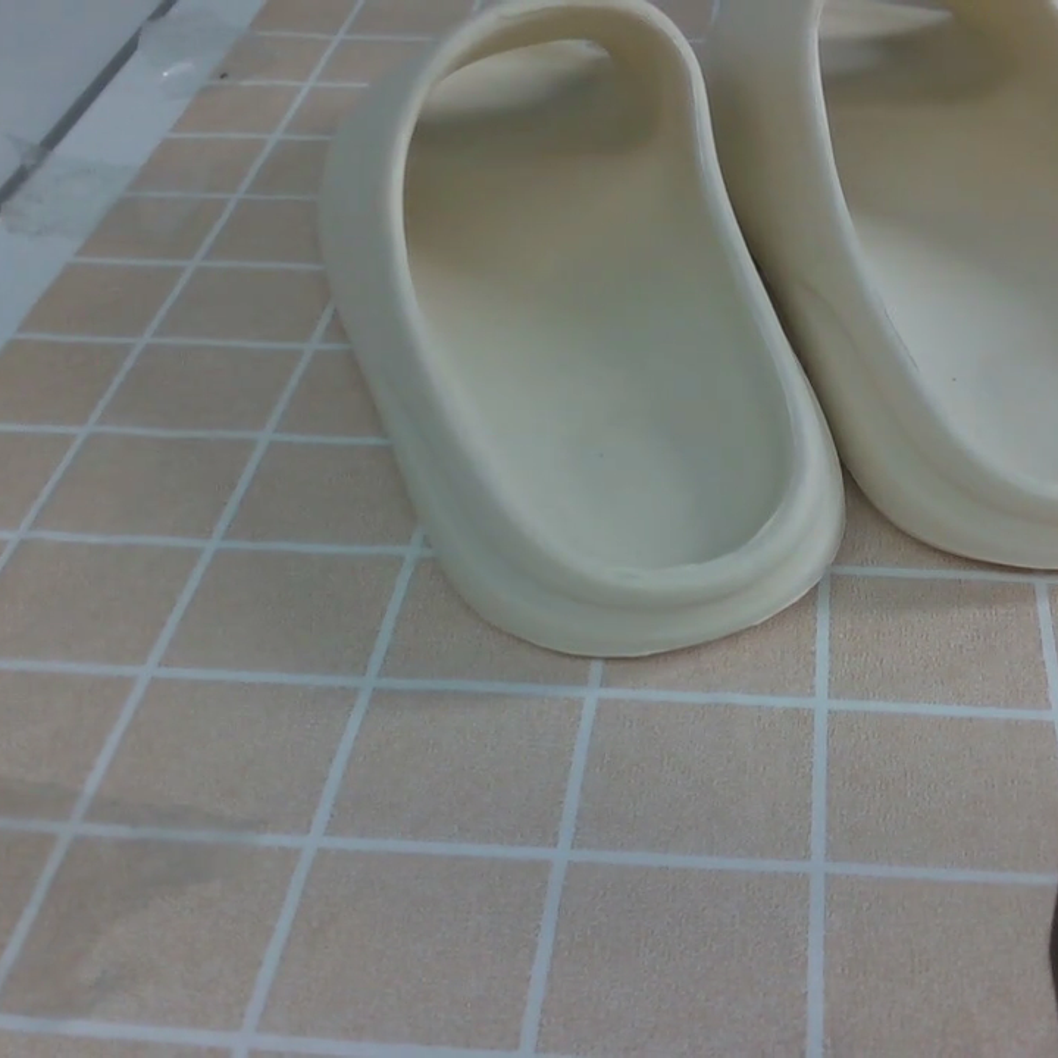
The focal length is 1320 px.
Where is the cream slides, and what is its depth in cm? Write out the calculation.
Location: (620, 325)
Edges: (375, 403), (755, 269)
Size in the image = √((755 − 375)² + (403 − 269)²) = 403 px
Physical size ≈ 9.5 cm
Distance = focal length × physical size / size in the image = 1320 × 9.5 / 403 = 31.1 cm
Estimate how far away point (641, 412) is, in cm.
31.4
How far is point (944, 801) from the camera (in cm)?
25.6
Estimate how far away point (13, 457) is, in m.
0.342
